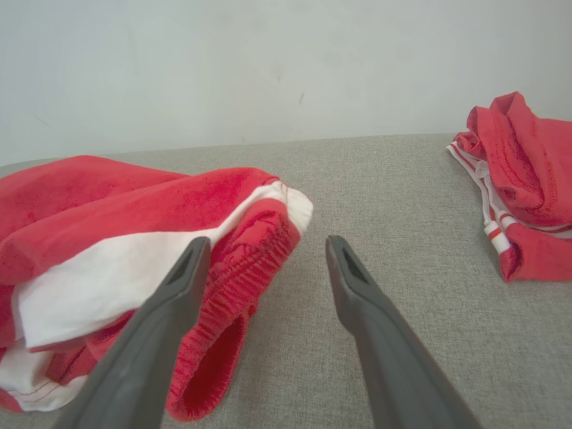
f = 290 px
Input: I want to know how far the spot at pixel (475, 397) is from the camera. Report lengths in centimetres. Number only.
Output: 13.1
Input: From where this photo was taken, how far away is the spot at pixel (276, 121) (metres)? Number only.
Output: 0.493
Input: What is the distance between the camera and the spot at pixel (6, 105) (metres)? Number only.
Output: 0.558
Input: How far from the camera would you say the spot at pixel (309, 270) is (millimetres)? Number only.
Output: 190
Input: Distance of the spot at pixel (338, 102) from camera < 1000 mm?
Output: yes
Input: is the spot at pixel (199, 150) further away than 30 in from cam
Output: no
